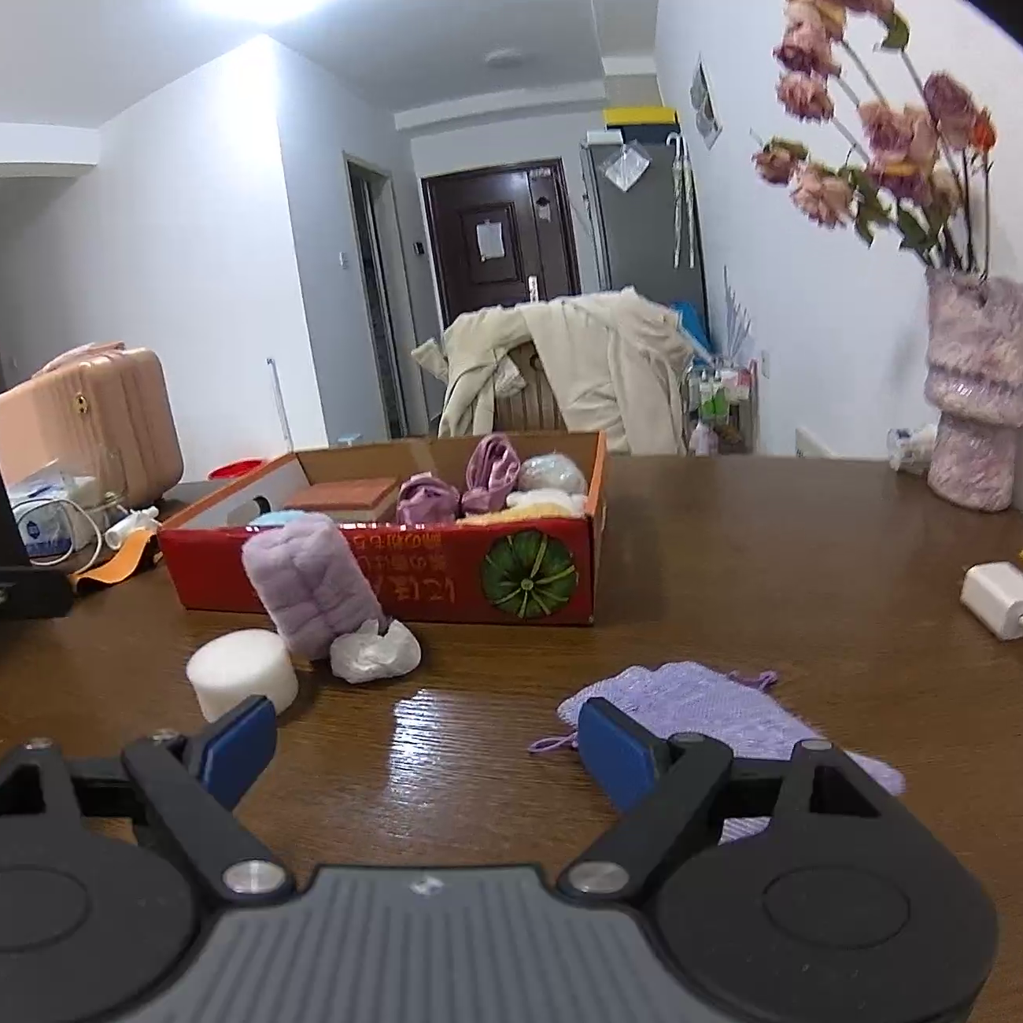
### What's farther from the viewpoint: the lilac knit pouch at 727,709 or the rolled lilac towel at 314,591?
the rolled lilac towel

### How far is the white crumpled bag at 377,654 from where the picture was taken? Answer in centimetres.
32.7 cm

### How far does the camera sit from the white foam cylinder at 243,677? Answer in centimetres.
30.6 cm

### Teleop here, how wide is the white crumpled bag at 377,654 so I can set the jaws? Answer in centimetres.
3.7 cm

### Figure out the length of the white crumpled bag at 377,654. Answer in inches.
2.1 in

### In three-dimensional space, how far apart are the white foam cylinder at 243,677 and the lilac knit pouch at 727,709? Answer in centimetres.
24.4 cm

